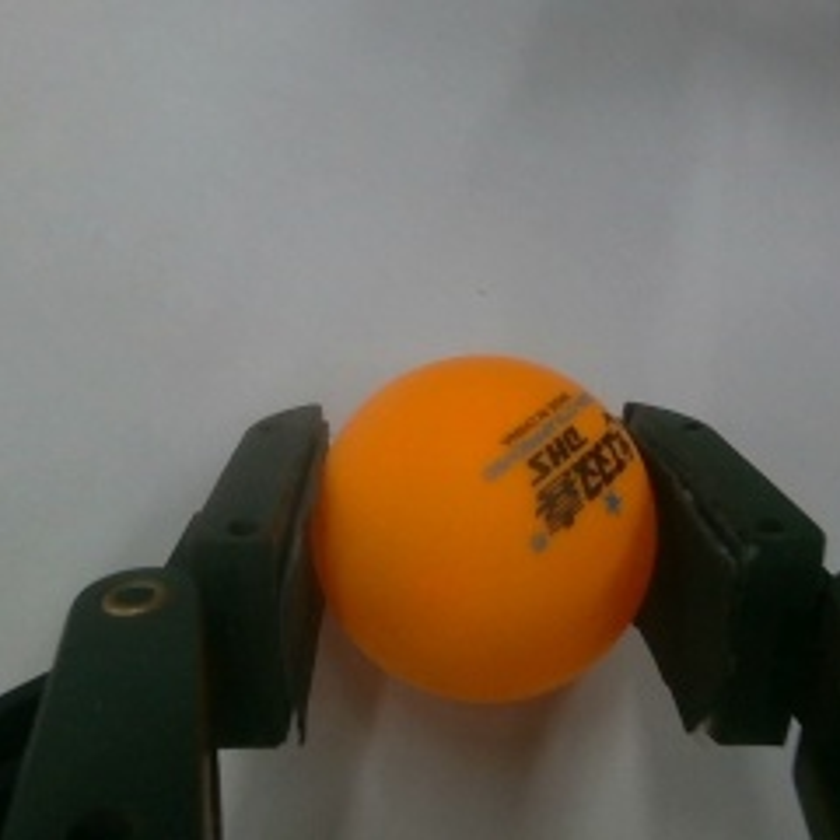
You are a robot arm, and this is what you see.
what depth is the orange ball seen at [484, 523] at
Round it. Around 6 centimetres
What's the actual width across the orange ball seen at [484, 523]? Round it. Around 3 centimetres
